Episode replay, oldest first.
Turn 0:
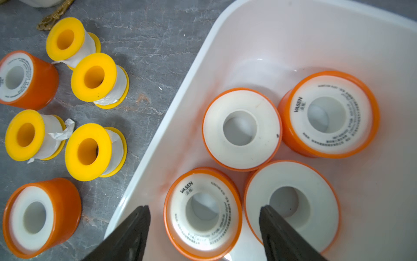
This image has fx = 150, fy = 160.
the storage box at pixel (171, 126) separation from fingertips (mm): 60
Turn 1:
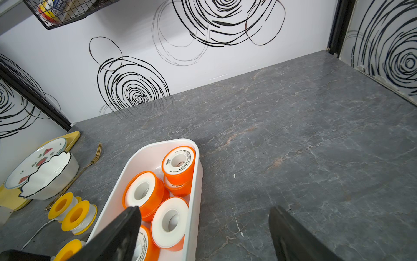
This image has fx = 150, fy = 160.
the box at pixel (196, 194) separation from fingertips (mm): 141
